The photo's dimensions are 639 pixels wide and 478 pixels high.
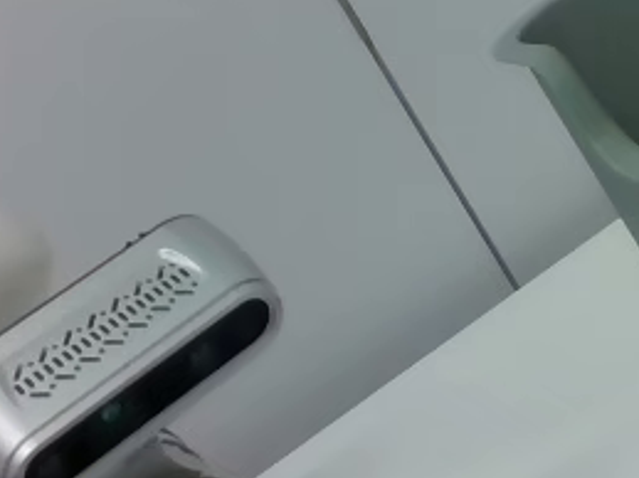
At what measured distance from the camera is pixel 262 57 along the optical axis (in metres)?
0.867

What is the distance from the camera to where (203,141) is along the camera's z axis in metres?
0.868

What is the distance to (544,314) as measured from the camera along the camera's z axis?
31.36 inches

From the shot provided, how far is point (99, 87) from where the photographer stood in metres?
0.850

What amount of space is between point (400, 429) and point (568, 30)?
323mm

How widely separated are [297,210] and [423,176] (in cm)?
8.0

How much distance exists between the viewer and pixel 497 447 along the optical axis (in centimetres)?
69.2

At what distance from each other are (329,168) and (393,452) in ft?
0.660

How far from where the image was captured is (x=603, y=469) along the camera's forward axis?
0.618 metres

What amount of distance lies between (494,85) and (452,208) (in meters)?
0.080

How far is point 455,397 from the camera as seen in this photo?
769mm

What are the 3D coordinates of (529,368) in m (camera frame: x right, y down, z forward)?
(0.105, 0.065, 0.747)

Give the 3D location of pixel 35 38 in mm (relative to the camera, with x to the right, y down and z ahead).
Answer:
(-155, -111, 837)

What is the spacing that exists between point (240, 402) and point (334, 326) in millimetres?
71

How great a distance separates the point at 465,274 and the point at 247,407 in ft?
0.507

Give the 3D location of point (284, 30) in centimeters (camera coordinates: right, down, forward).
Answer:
(-2.0, -12.1, 86.7)

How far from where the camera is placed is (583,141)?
1.455 ft

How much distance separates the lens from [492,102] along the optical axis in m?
0.904
